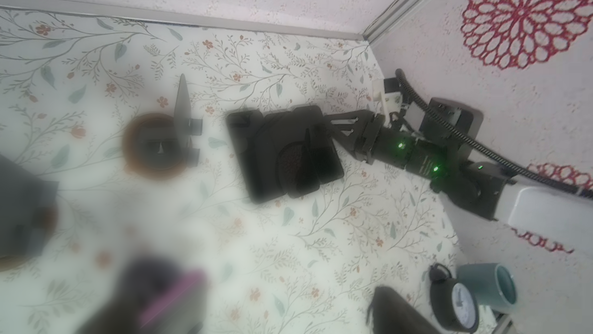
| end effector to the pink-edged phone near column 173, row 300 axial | 0.074 m |
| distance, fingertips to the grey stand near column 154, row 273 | 0.285 m |
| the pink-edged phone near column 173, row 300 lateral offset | 0.062 m to the left |
